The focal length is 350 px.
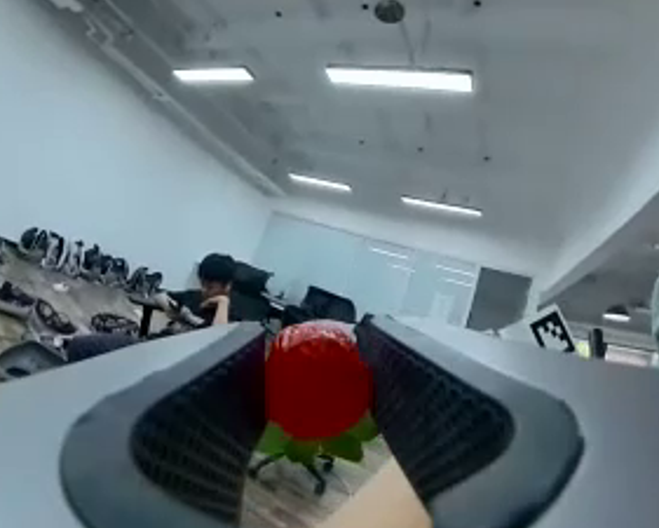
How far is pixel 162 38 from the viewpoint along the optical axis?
377.9cm

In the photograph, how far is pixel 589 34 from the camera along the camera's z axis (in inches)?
86.33

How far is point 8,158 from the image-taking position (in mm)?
3196

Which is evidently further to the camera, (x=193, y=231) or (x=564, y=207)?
(x=193, y=231)

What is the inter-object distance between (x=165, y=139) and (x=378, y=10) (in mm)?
4440

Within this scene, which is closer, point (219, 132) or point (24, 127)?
point (24, 127)

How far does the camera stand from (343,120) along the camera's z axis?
5.359 m

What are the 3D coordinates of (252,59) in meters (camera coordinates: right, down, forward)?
(-1.073, -2.748, 4.213)

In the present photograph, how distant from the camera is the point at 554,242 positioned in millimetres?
5551

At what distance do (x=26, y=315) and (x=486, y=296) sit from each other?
6101mm

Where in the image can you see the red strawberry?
(315, 383)

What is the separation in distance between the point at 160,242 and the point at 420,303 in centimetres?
450.1

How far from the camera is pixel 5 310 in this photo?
219.7cm

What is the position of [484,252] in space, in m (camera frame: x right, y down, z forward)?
(2.624, -0.107, 5.942)

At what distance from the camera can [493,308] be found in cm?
590.2

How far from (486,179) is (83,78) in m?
6.336

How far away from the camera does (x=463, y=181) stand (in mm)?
5929

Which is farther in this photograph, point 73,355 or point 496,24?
point 496,24
